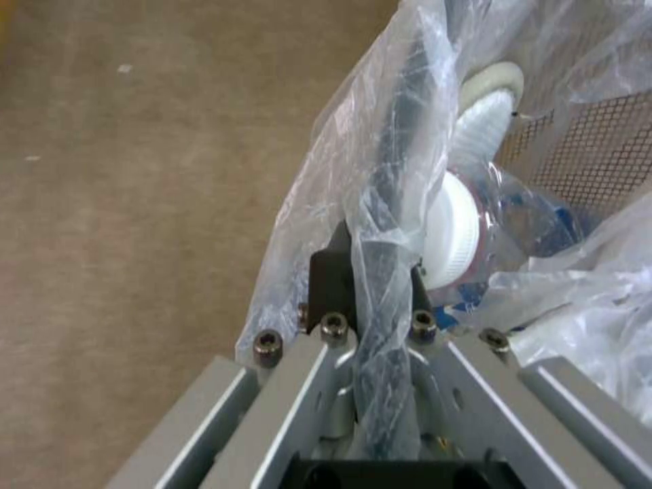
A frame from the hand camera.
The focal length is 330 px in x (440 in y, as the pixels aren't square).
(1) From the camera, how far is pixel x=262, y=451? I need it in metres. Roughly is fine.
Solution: Approx. 0.06 metres.
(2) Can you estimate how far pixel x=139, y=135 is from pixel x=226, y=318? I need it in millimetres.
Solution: Approx. 237 millimetres.
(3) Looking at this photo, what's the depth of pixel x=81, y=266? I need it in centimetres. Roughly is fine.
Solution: Approx. 39 centimetres.
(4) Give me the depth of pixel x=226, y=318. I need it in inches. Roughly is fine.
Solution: Approx. 16 inches.
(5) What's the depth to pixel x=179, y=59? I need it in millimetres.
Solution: Approx. 519 millimetres.
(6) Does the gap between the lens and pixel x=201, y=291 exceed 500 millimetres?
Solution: No.
